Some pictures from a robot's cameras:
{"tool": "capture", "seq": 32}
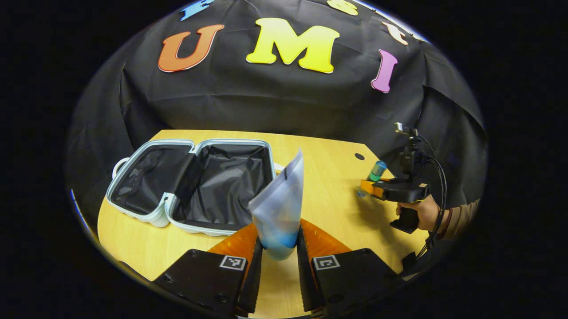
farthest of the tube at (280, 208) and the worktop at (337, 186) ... The worktop.
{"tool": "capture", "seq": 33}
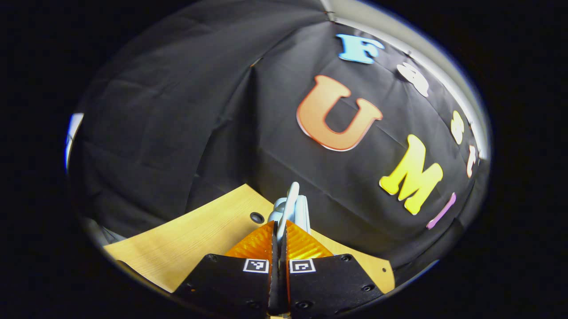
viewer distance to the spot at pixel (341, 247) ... 22.3 inches.
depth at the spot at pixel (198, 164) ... 24.3 inches.
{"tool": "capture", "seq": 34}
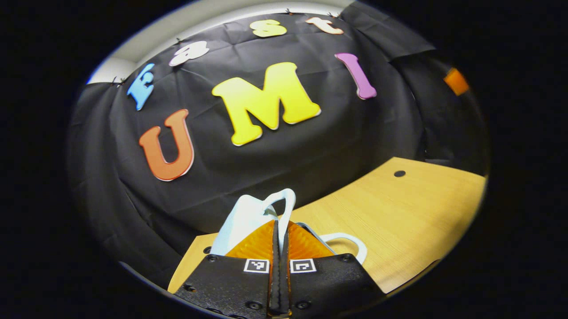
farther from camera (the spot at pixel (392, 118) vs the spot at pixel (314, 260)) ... The spot at pixel (392, 118).
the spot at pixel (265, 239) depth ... 3.8 inches.
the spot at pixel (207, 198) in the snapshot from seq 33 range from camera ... 27.3 inches.
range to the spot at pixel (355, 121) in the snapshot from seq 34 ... 24.3 inches.
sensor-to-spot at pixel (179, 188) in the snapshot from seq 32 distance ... 9.9 inches.
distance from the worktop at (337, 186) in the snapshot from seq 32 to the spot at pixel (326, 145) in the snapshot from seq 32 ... 10.7 inches.
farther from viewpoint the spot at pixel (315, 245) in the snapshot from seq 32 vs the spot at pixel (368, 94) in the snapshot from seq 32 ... The spot at pixel (368, 94) in the snapshot from seq 32.
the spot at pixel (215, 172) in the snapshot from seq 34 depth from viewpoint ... 21.9 inches.
